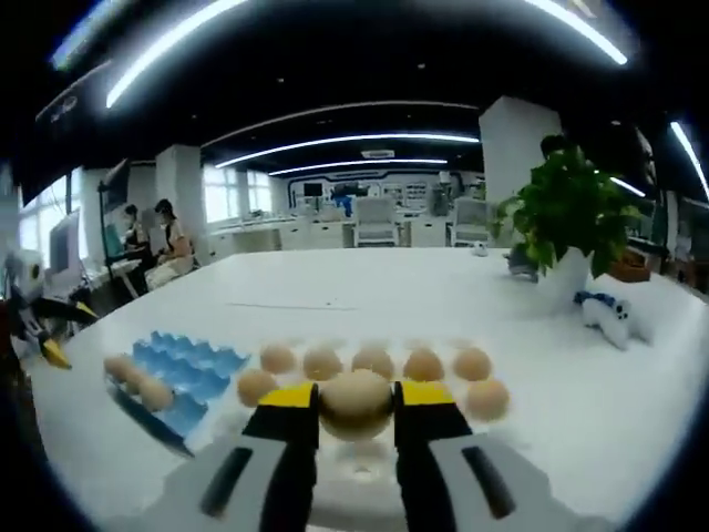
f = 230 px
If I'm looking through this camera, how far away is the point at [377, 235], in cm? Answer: 251 centimetres
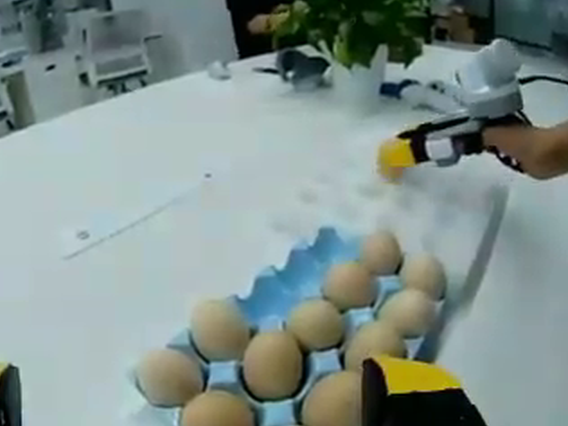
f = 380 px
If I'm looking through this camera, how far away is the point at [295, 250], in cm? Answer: 35 centimetres
